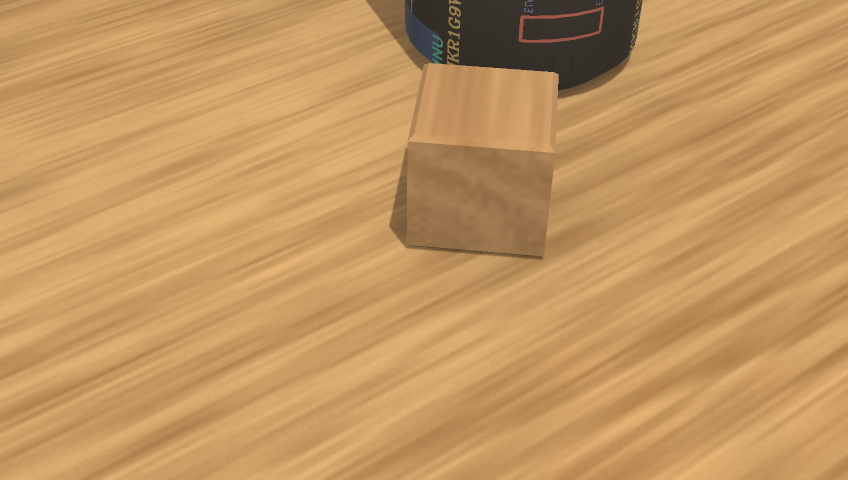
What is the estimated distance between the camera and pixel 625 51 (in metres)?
0.337

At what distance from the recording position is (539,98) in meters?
0.272

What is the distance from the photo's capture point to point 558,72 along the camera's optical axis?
1.065 ft

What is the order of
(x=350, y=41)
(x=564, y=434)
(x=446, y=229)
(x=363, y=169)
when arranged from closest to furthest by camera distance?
(x=564, y=434)
(x=446, y=229)
(x=363, y=169)
(x=350, y=41)

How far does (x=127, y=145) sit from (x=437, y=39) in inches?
3.62

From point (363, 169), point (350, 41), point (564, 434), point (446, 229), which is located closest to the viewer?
point (564, 434)

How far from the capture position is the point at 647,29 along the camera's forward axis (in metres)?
0.365

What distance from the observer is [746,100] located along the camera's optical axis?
1.095ft

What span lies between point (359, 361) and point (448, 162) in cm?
5.0

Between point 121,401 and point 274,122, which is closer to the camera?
point 121,401

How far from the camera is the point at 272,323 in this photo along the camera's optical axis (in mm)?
260

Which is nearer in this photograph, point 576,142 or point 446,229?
point 446,229

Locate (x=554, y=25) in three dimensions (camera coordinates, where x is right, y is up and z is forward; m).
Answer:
(0.036, 0.059, 0.314)

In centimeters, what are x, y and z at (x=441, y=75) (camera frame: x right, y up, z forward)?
(0.4, 4.0, 27.9)

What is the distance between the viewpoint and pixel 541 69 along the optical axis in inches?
12.71

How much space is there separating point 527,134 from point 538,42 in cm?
6.5

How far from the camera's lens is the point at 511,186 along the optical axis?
26.5cm

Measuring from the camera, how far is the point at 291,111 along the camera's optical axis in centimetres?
32.6

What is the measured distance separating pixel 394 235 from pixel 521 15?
2.92 inches

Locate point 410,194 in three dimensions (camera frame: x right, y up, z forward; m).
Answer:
(-0.003, 0.011, 0.269)

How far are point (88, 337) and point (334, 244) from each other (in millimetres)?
62
